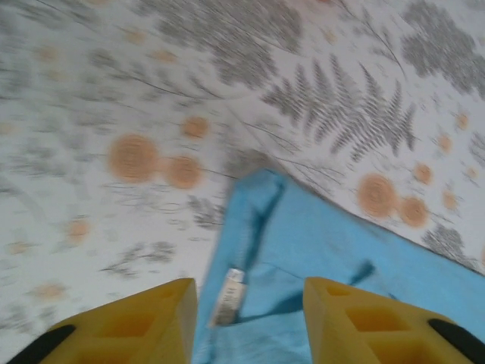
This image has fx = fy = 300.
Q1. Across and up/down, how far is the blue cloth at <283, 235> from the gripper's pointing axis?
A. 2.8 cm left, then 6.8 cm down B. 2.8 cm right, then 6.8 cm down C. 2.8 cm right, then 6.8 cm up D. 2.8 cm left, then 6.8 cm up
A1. B. 2.8 cm right, then 6.8 cm down

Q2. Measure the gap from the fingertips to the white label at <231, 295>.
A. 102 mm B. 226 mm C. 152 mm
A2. C. 152 mm

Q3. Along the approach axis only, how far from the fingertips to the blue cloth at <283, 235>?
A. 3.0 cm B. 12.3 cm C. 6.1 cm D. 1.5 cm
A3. B. 12.3 cm

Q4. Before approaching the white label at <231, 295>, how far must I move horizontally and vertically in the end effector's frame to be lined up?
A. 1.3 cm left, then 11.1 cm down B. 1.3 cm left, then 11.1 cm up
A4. A. 1.3 cm left, then 11.1 cm down

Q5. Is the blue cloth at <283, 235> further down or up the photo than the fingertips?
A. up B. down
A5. A. up

